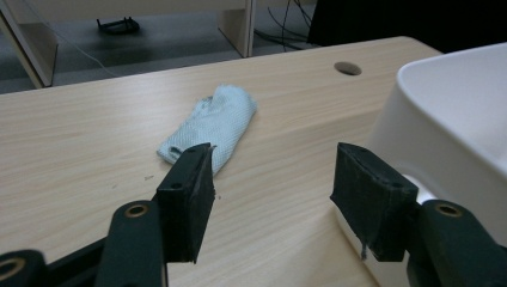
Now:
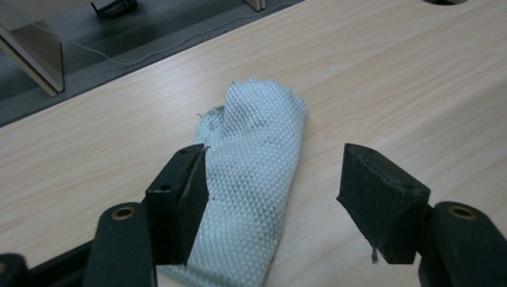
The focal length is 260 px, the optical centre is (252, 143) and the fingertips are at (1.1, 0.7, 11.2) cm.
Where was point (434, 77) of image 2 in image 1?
[328, 106]
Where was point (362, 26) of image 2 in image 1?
[299, 75]
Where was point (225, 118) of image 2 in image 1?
[212, 103]
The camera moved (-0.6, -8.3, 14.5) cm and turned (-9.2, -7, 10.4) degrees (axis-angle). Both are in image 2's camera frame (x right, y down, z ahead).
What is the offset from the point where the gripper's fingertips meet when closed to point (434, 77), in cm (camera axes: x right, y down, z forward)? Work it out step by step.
In image 1: (328, 106)
Lens distortion: small
With the camera's turn undone = (328, 106) rotated by (9.2, 7, -10.4) degrees = (355, 42)
Disparity in x = 355 - 434 = -79 px
Pixels from centre = 355 - 252 = 103 px
Depth = (focal length * move right - pixels from centre * move ahead) / disparity = (260 * (-0.6) - 103 * 14.5) / (-79) = (-156 - 1493.5) / (-79) = -1649.5 / (-79) = 20.9 cm
Right of the camera ~ 14.9 cm
Down from the camera ~ -5.4 cm
Offset = (right, down, depth) - fingertips = (14.9, -5.4, 20.9) - (1.1, 0.7, 11.2) = (13.8, -6.1, 9.7) cm
Would the fingertips close on that exact spot? no
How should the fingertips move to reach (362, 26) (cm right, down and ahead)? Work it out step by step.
In image 1: (299, 75)
Lens distortion: small
With the camera's turn undone = (299, 75) rotated by (9.2, 7, -10.4) degrees = (318, 14)
Disparity in x = 318 - 362 = -44 px
Pixels from centre = 318 - 252 = 66 px
Depth = (focal length * move right - pixels from centre * move ahead) / disparity = (260 * (-0.6) - 66 * 14.5) / (-44) = (-156 - 957) / (-44) = -1113 / (-44) = 25.3 cm
Right of the camera ~ 10.8 cm
Down from the camera ~ -11.4 cm
Offset = (right, down, depth) - fingertips = (10.8, -11.4, 25.3) - (1.1, 0.7, 11.2) = (9.7, -12.1, 14.1) cm
Would the fingertips close on that exact spot? no
